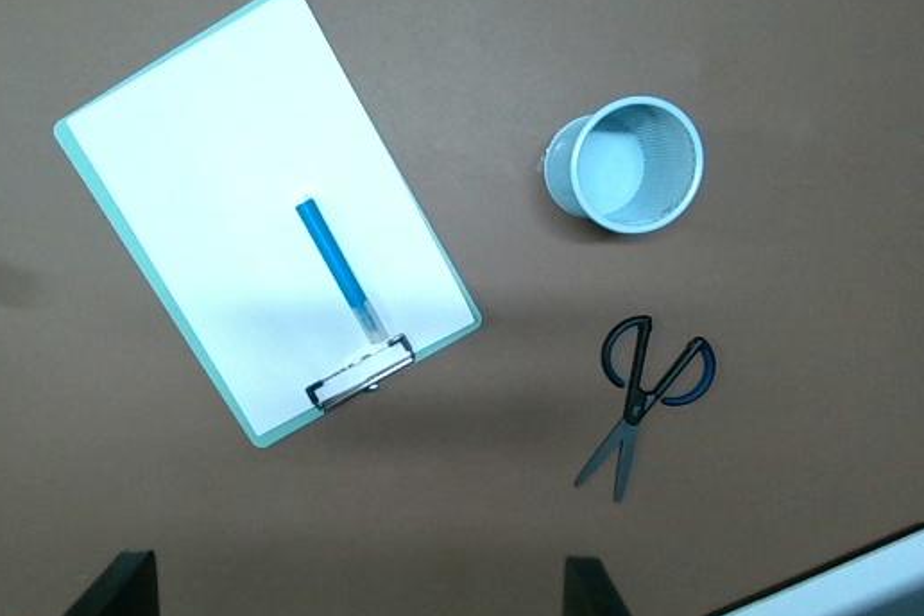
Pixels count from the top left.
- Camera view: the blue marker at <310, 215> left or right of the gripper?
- left
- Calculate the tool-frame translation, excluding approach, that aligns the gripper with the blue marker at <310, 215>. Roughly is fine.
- left by 0.07 metres; up by 0.10 metres
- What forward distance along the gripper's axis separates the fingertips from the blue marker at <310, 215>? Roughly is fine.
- 0.40 metres
